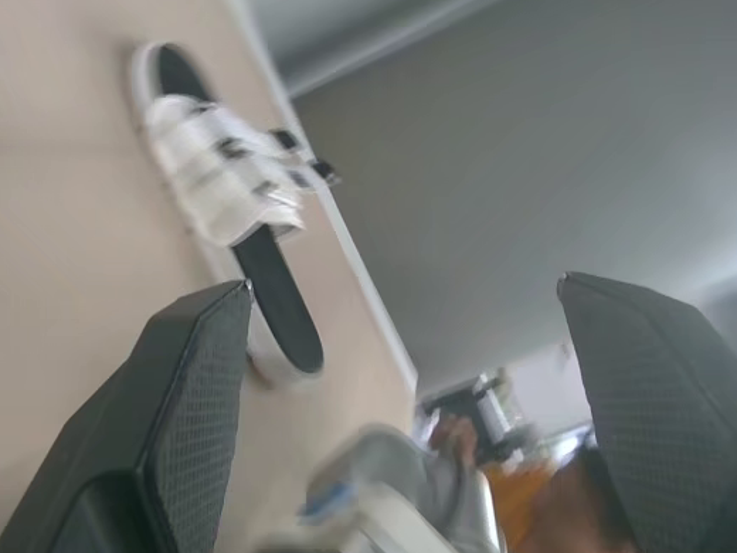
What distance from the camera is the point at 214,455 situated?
3.21 inches

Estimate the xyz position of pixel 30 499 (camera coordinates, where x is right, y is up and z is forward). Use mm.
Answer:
(-37, -24, 59)

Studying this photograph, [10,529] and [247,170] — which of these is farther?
[247,170]

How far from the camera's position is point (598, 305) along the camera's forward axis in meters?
0.09

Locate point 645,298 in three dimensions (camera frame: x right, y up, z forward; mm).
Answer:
(41, -3, 82)

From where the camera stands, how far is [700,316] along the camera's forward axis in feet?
0.25

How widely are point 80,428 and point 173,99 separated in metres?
0.34

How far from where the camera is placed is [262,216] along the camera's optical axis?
1.280ft

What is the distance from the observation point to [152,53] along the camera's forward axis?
1.278 feet

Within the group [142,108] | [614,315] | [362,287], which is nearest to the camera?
[614,315]

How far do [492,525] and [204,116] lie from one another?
31.3 centimetres

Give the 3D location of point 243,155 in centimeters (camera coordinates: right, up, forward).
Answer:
(-8.7, 8.4, 38.3)

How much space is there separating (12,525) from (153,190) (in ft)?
1.19

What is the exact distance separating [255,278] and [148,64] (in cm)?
16.6

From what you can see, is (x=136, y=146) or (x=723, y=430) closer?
(x=723, y=430)

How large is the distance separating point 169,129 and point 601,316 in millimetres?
334

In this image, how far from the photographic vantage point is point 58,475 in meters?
0.06

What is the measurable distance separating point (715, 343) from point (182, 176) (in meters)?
0.34

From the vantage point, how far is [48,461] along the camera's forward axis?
0.06m

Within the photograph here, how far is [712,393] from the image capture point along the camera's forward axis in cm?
6.4

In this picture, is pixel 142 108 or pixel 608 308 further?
pixel 142 108

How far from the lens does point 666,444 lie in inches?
2.79

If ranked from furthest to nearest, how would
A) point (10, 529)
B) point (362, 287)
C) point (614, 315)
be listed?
point (362, 287) → point (614, 315) → point (10, 529)
